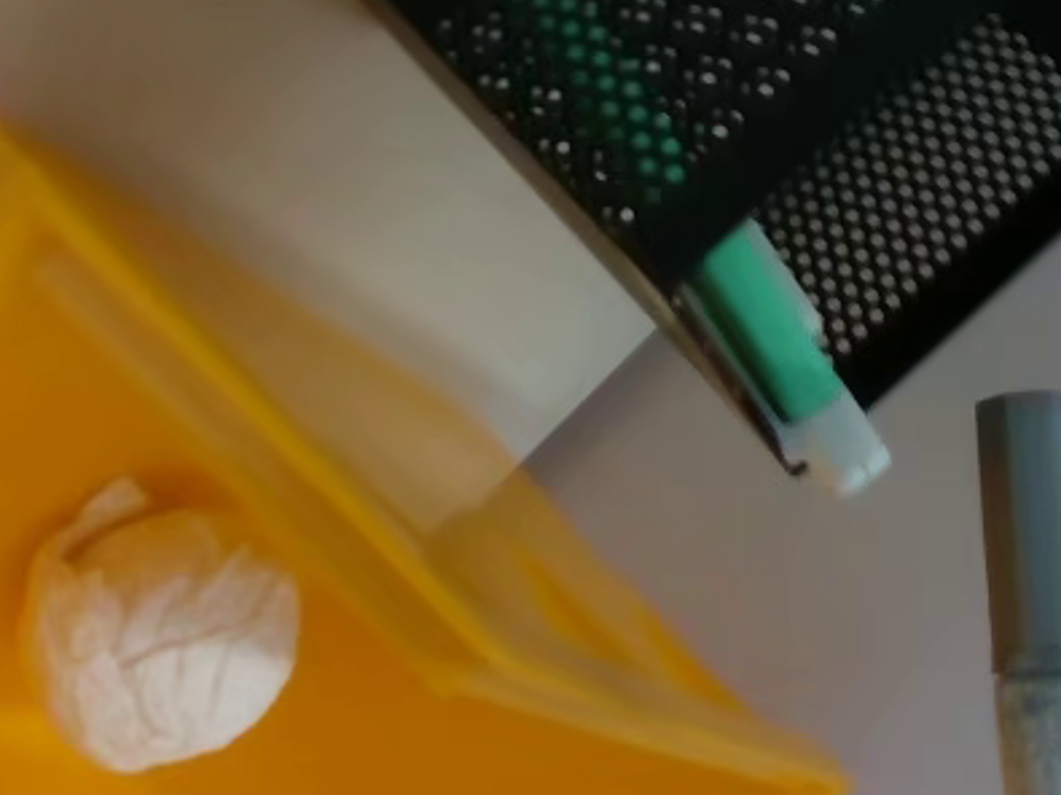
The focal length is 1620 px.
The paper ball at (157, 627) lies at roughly 29.8 centimetres from the camera.
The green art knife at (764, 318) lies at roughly 21.6 centimetres from the camera.
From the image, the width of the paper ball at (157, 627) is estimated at 5.2 centimetres.
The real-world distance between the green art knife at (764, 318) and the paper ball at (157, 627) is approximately 14.7 centimetres.
